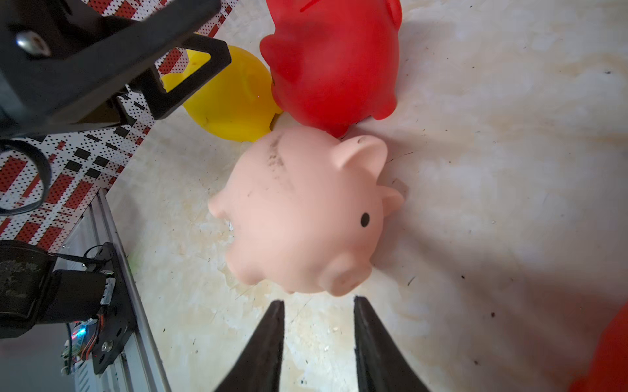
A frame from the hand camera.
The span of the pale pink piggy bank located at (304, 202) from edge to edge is 11.2 centimetres.
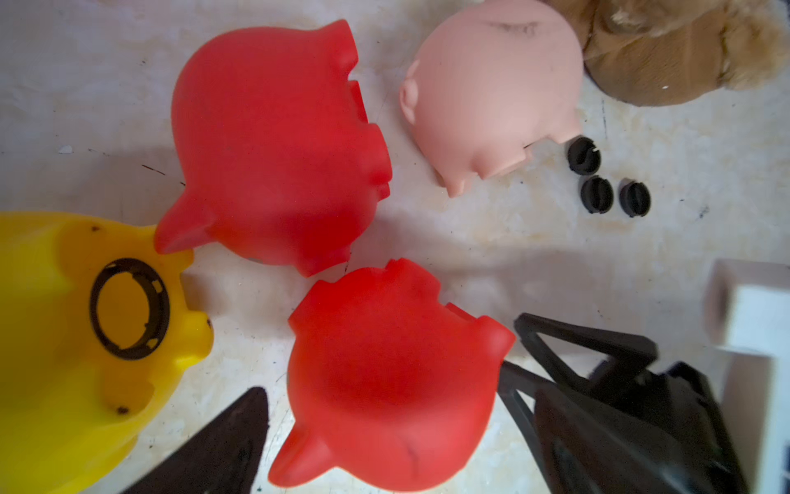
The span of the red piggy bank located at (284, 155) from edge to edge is 9.7 centimetres.
